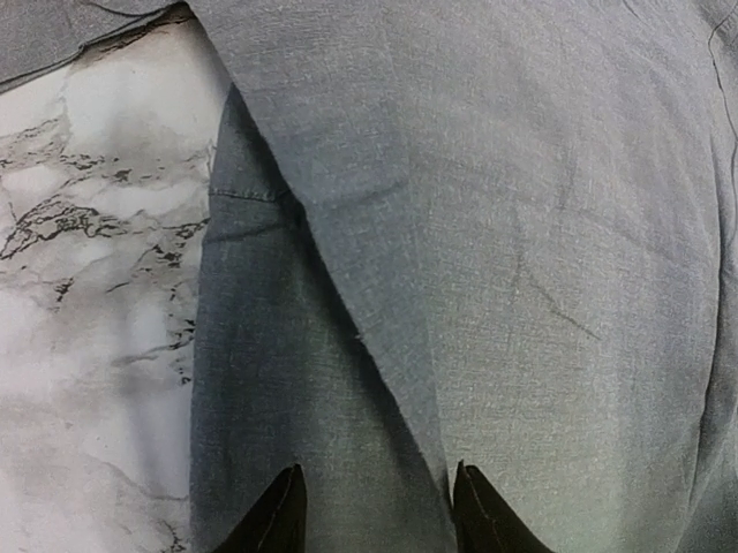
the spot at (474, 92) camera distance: 123mm.
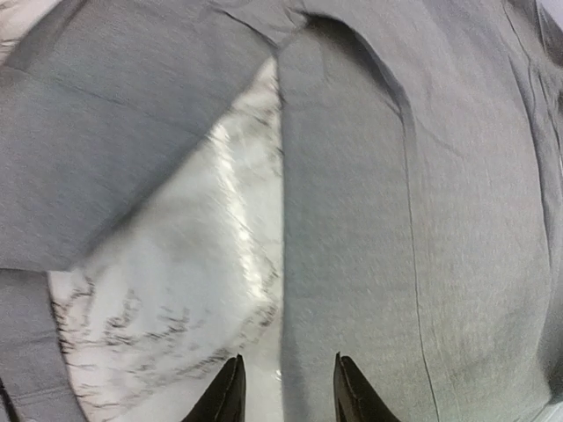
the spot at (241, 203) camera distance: 159mm.
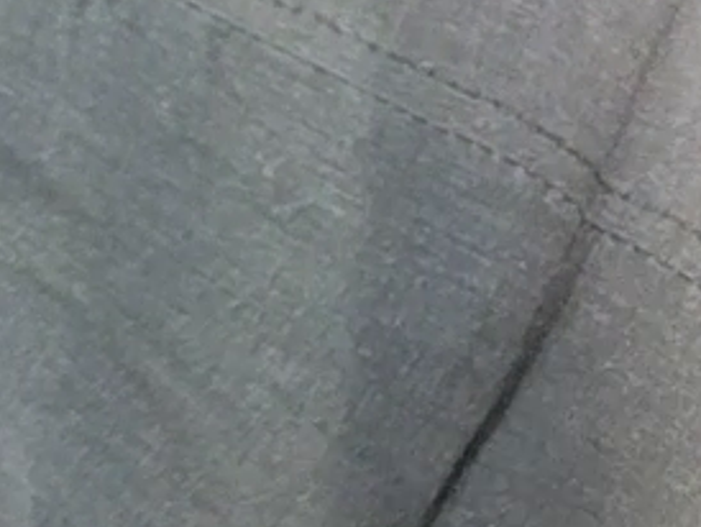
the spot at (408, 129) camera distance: 130mm.
